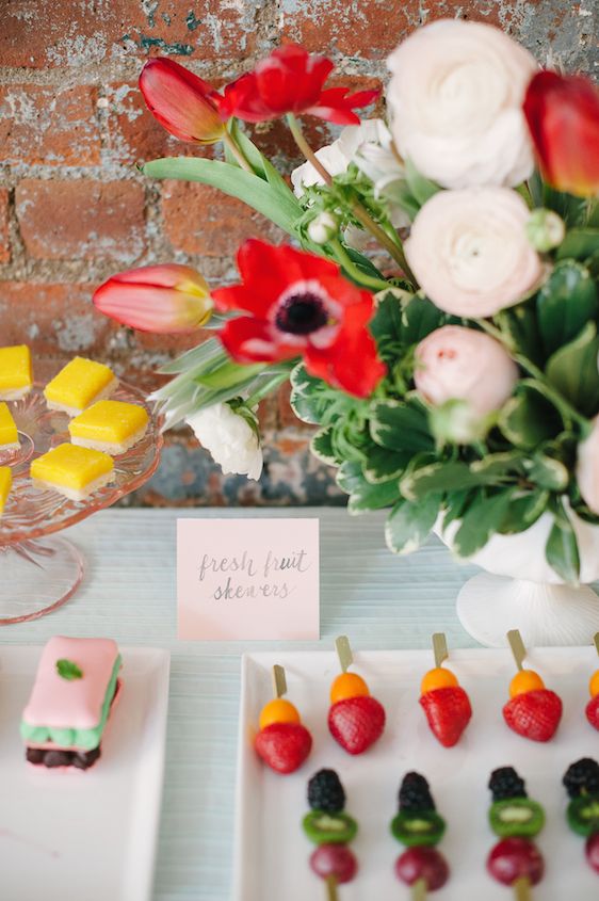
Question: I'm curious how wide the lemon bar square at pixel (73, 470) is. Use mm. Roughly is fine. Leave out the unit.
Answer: 38

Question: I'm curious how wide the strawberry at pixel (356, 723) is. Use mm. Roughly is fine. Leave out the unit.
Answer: 36

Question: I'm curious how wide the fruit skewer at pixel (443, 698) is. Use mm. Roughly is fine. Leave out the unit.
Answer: 31

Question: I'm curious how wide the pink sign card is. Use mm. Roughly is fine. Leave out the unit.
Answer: 102

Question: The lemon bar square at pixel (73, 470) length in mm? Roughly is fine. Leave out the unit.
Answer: 59

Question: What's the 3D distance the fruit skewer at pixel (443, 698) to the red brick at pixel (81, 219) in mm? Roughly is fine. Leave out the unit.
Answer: 485

